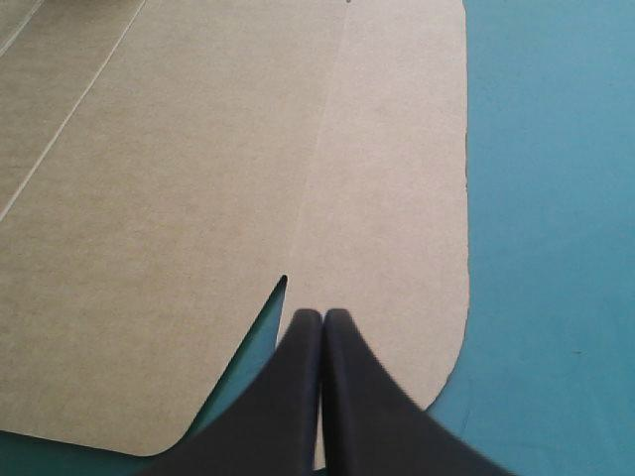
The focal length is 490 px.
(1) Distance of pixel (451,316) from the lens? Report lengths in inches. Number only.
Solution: 10.0
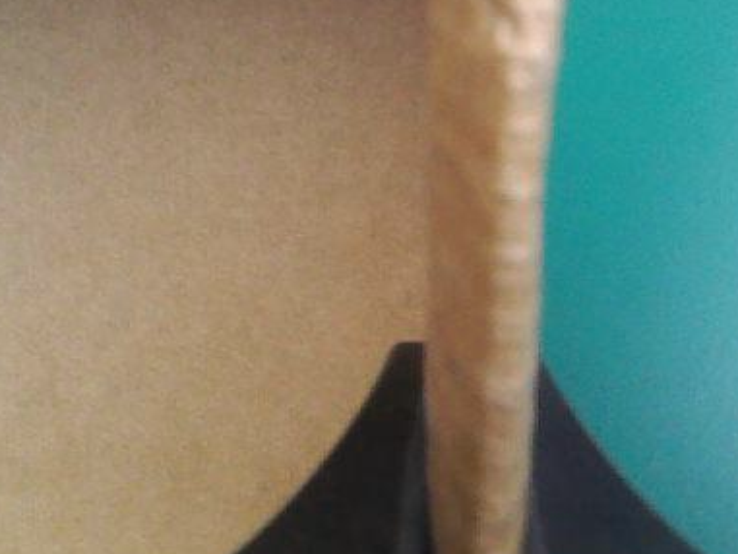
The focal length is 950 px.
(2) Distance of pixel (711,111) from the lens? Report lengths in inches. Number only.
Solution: 16.6
